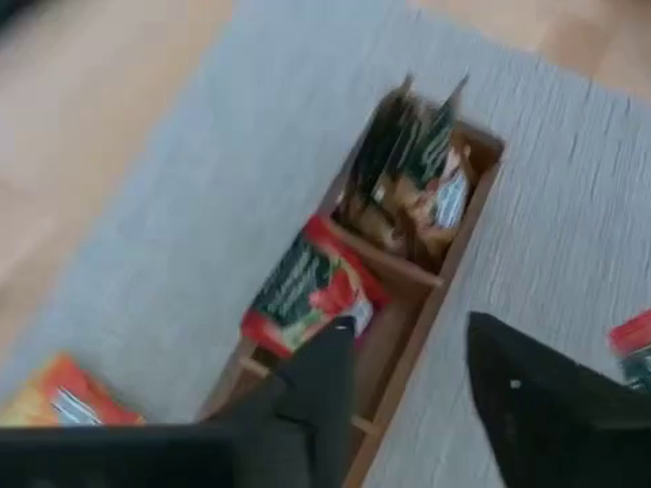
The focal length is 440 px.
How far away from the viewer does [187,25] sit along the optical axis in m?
0.321

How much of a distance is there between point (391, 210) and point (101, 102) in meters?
0.213

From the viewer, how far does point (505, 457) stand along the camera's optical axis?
0.262 feet

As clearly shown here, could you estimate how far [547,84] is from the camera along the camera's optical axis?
318 millimetres

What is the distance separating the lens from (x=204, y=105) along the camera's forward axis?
30.2 cm

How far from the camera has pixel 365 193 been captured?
8.32 inches

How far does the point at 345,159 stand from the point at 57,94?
191 mm

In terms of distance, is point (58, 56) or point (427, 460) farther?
point (58, 56)

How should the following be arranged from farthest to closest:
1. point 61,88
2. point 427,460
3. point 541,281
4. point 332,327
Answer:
point 61,88
point 541,281
point 427,460
point 332,327

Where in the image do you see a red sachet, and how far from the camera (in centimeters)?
(308,288), 21.8 centimeters

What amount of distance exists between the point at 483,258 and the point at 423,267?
0.063m

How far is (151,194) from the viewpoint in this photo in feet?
0.924

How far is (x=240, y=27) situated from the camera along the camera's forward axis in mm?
322

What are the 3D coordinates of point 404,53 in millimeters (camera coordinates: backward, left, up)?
(-322, -59, 141)

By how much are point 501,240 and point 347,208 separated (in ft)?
0.399

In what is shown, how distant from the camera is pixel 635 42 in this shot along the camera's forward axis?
335 millimetres

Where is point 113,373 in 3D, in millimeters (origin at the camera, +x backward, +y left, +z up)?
(-249, 115, -71)

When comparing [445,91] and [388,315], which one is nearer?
[388,315]
